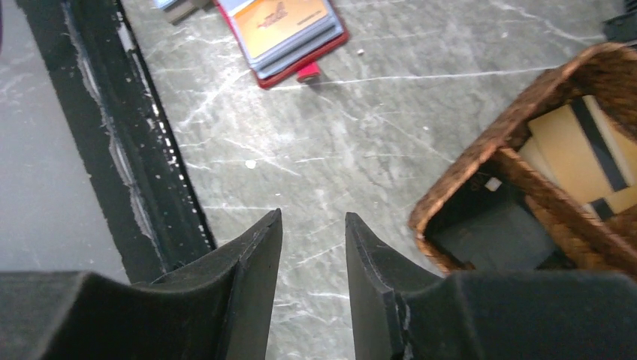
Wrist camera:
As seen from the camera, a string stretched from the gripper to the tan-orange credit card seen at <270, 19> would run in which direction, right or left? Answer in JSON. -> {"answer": "left"}
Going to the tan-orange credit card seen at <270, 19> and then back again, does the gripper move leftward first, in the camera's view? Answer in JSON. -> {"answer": "yes"}
